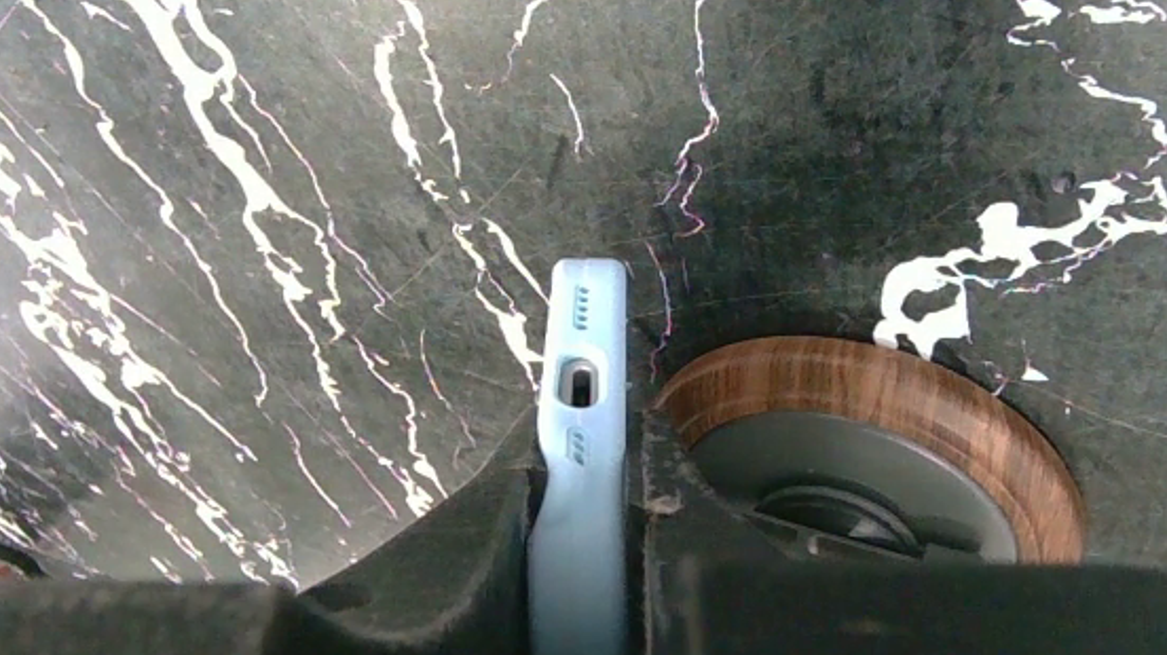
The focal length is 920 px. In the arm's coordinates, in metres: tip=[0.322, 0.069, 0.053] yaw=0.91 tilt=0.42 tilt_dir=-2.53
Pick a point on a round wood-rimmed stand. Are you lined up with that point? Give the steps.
Round wood-rimmed stand: pixel (899, 410)
Going straight down, the gripper lands at: (685, 277)
Error right in the picture ≈ 0.045 m
Error up in the picture ≈ -0.012 m
Picture right, in the arm's axes = (cos(yaw), sin(yaw)) = (cos(0.91), sin(0.91)) = (0.614, 0.790)
Picture up, in the arm's axes = (-sin(yaw), cos(yaw)) = (-0.790, 0.614)
Move = error right × picture right + error up × picture up = 0.045 × (0.614, 0.790) + (-0.012) × (-0.790, 0.614) = (0.037, 0.028) m
Goal = tip + move = (0.322, 0.069) + (0.037, 0.028) = (0.359, 0.097) m
Distance to move = √(0.037² + 0.028²) = 0.046 m
Lined up (within 0.02 m)? 0.046 ≥ 0.02, so no
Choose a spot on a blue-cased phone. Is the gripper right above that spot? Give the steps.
Blue-cased phone: pixel (584, 343)
Going straight down, the gripper lands at: (685, 277)
Error right in the picture ≈ 0.000 m
Error up in the picture ≈ 0.020 m (as if seen from straight overhead; perspective puts the point's pixel below the landing spot)
Picture right, in the arm's axes = (cos(yaw), sin(yaw)) = (cos(0.91), sin(0.91)) = (0.614, 0.790)
Picture up, in the arm's axes = (-sin(yaw), cos(yaw)) = (-0.790, 0.614)
Move = error right × picture right + error up × picture up = 0.000 × (0.614, 0.790) + 0.020 × (-0.790, 0.614) = (-0.016, 0.012) m
Goal = tip + move = (0.322, 0.069) + (-0.016, 0.012) = (0.306, 0.081) m
Distance to move = √((-0.016)² + 0.012²) = 0.02000 m
Lined up (within 0.02 m)? 0.02000 ≥ 0.02, so no
